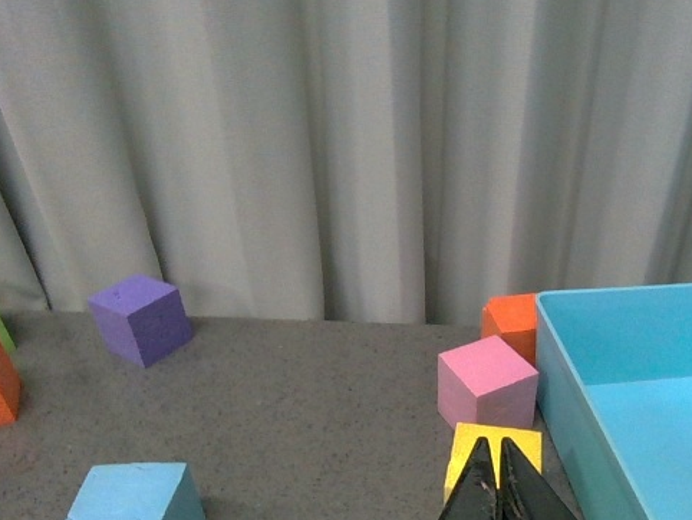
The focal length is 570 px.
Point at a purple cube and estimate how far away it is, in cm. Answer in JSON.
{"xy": [139, 316], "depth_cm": 53.8}
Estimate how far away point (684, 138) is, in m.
0.52
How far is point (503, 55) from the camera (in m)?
0.50
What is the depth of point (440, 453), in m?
0.46
